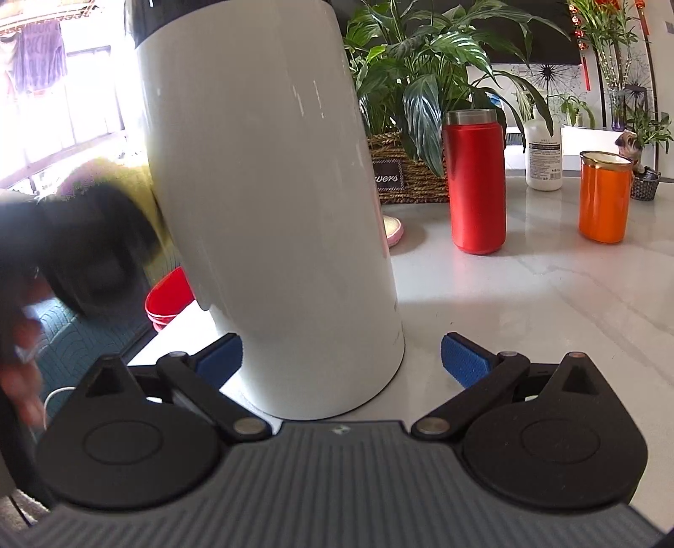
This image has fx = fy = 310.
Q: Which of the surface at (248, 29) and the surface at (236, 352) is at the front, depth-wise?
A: The surface at (248, 29).
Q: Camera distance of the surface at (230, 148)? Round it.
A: ~10 centimeters.
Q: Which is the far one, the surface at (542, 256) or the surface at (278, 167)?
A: The surface at (542, 256).
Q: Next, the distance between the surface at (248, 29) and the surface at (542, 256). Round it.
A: ~35 centimeters.
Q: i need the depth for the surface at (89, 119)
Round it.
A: ~250 centimeters.
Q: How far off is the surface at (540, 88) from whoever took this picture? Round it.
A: ~153 centimeters.
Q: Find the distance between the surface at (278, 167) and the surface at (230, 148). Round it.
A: ~2 centimeters.
